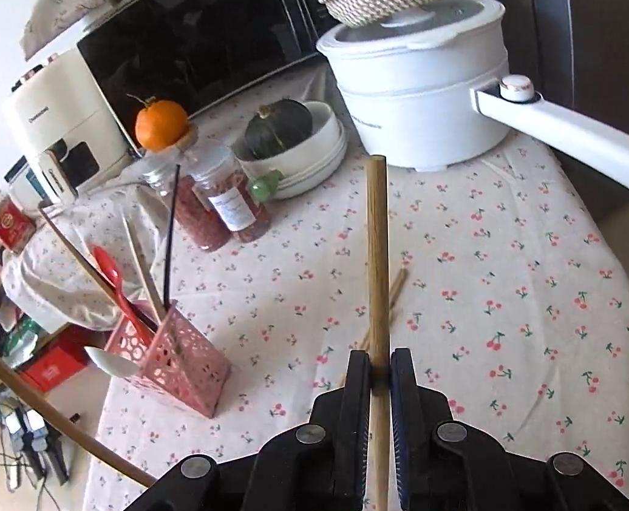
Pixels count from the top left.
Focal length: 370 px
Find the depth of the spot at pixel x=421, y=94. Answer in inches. 14.1 in
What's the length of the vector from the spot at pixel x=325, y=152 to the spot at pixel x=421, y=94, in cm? 15.6 cm
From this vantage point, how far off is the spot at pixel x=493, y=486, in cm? 5.4 cm
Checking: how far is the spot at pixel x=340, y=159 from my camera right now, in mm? 502 mm
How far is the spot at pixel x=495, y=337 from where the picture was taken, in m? 0.274 m
